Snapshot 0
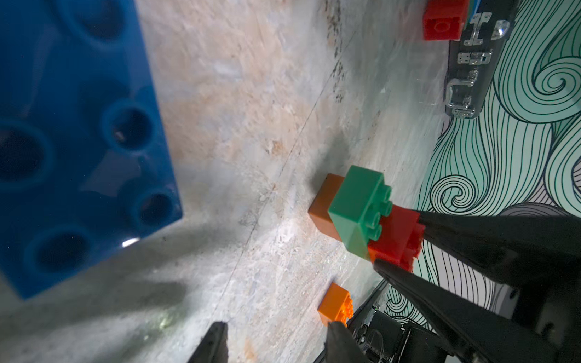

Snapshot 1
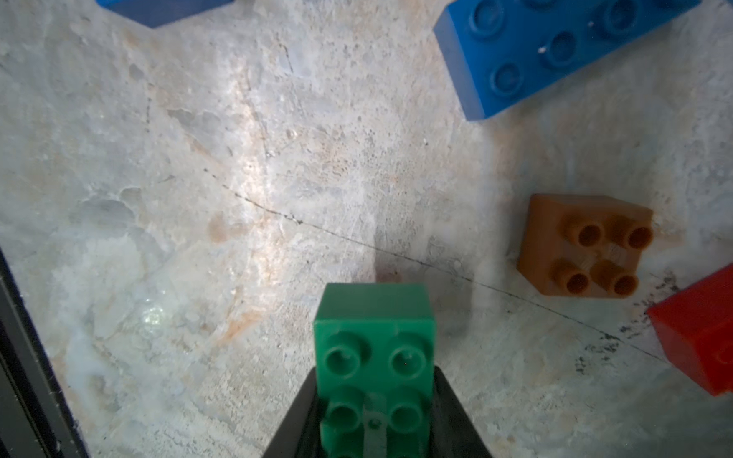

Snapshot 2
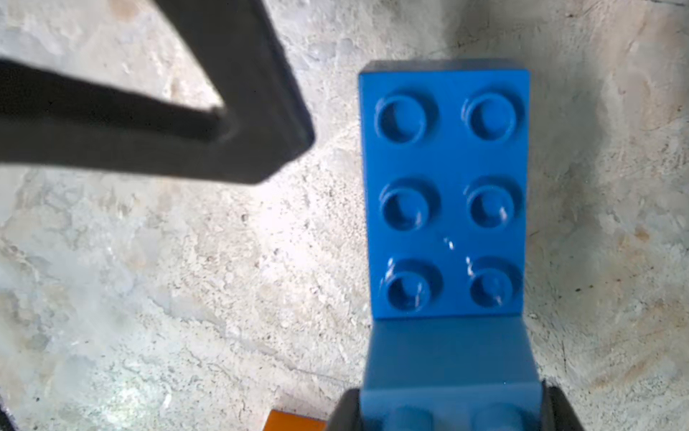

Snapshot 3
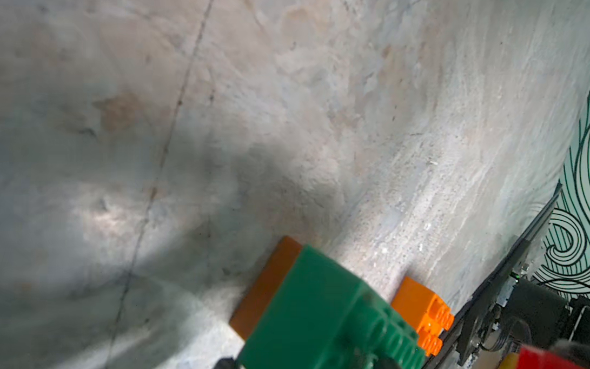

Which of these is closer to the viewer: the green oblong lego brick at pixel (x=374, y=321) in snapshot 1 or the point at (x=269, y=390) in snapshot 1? The green oblong lego brick at pixel (x=374, y=321) in snapshot 1
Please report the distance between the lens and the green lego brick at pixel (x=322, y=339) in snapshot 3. 3.6 inches
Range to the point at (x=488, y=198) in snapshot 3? 11.6 inches
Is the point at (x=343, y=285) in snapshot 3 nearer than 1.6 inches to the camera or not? No
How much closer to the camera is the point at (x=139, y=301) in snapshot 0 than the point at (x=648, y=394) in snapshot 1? 2.6 inches
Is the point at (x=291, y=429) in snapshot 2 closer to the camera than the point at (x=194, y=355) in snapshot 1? No
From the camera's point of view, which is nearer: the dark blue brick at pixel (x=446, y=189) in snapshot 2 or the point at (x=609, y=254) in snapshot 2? The dark blue brick at pixel (x=446, y=189) in snapshot 2
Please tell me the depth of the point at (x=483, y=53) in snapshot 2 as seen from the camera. 5.3 inches
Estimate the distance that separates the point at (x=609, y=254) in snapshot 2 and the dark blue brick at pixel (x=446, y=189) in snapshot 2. 3.8 inches
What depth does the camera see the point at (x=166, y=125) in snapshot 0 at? 2.7 inches
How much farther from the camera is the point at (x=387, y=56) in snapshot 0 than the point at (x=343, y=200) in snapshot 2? 1.6 inches
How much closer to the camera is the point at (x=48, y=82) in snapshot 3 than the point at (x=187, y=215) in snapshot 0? 0.8 inches
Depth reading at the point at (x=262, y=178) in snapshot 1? 4.3 inches
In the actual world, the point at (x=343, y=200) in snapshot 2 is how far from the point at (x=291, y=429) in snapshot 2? 3.1 inches
